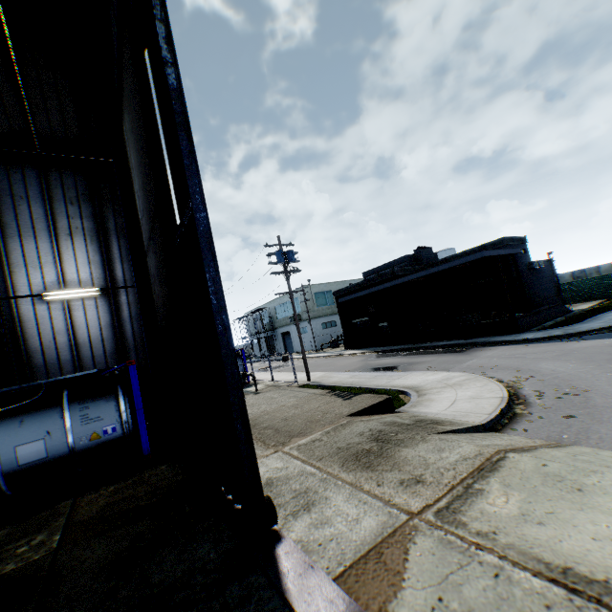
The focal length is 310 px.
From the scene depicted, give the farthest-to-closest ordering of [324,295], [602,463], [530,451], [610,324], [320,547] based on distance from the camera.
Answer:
1. [324,295]
2. [610,324]
3. [530,451]
4. [602,463]
5. [320,547]

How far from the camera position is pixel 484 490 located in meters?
4.36

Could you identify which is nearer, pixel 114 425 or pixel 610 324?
pixel 114 425

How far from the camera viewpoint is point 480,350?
18734 millimetres

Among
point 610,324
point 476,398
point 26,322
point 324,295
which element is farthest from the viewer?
point 324,295

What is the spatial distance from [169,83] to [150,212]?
348cm

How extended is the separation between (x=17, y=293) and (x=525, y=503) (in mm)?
14862

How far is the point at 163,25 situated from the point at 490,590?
848cm

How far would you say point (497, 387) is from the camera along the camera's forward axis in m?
10.3

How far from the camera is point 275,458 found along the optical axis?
716 cm

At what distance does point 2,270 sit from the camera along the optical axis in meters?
10.5

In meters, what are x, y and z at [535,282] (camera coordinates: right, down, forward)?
(19.17, -1.96, 25.61)

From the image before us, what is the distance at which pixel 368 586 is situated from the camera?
126 inches

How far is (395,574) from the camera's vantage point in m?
3.29

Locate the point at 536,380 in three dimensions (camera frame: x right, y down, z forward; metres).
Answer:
(8.19, 2.63, 10.85)

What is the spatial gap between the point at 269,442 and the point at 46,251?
34.4 ft

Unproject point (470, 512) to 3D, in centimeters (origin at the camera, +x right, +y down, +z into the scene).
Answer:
(214, 268, 398)

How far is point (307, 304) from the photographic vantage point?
46.0 m

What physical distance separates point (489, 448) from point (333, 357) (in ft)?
93.5

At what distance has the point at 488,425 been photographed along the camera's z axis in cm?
784

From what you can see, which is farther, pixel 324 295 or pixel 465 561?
pixel 324 295

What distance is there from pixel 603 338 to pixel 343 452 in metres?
16.1

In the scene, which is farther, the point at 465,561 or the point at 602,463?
the point at 602,463
